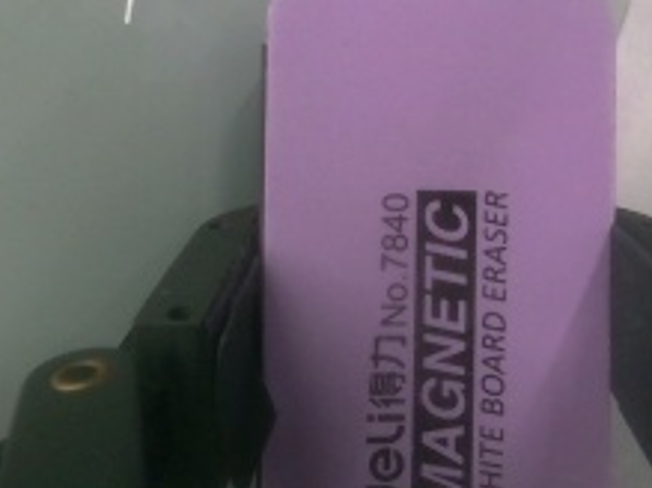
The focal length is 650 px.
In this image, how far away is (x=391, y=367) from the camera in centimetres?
8.0

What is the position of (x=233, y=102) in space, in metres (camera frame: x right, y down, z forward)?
(-0.016, -0.024, 0.112)

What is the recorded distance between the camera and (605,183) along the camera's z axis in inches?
3.26

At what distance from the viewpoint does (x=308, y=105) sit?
3.32 inches

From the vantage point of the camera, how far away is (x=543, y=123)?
0.273 feet

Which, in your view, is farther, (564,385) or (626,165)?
(626,165)

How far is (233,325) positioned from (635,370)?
48 mm

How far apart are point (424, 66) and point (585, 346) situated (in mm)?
42

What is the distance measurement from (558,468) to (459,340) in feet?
0.067

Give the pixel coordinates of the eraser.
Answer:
(436, 275)

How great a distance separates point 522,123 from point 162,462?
59 millimetres

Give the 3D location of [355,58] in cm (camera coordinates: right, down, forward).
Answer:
(0.4, -2.5, 8.5)

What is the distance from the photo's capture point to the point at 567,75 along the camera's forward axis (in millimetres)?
84

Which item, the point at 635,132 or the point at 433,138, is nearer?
the point at 433,138

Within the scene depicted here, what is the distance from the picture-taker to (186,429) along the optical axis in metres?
0.069

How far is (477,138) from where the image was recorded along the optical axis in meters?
0.083

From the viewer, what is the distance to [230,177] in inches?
4.35
